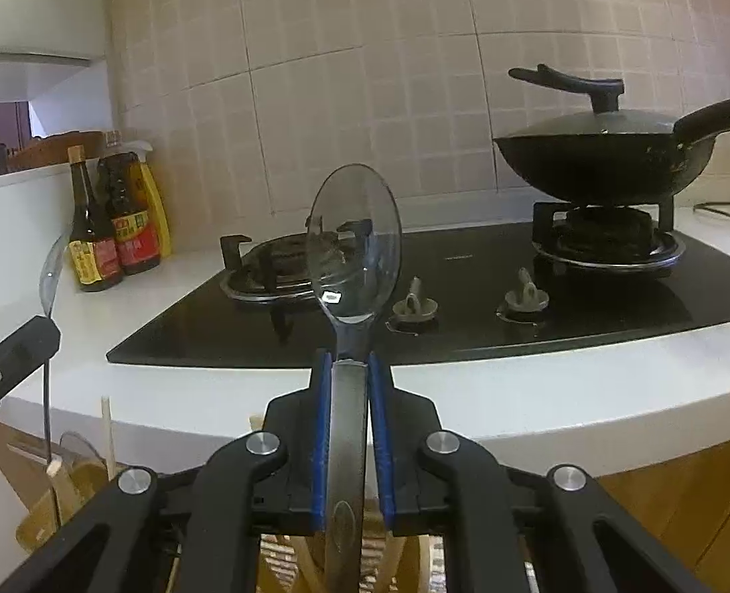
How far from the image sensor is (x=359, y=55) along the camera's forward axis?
68.0cm

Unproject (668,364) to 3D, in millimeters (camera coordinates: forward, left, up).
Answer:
(237, -220, -54)

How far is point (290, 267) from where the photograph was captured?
20.00 inches

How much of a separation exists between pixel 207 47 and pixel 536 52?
0.664m

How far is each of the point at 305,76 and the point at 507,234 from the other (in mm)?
480

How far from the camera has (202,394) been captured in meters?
0.302

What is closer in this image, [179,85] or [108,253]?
[108,253]

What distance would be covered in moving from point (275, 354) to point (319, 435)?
0.899 feet

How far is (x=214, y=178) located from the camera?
31.81 inches

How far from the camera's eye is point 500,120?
68.9 centimetres

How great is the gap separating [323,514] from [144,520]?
1.28 inches

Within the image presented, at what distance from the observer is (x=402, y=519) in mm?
69

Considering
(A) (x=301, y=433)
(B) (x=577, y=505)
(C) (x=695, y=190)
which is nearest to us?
(B) (x=577, y=505)

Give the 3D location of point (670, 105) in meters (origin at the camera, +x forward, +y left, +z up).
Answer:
(0.610, -0.640, 0.377)

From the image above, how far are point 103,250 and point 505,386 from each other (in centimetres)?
69.4

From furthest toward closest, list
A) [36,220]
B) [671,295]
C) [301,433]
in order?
[36,220], [671,295], [301,433]

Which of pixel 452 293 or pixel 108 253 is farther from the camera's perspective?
pixel 108 253

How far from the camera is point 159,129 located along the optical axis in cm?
78.0

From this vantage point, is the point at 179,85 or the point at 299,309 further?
the point at 179,85

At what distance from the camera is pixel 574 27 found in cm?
59.3

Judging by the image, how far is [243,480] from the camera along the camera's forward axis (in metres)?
0.069

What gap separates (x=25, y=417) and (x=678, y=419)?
1.868 feet

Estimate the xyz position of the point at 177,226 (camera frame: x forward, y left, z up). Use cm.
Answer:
(85.9, 42.6, 15.5)
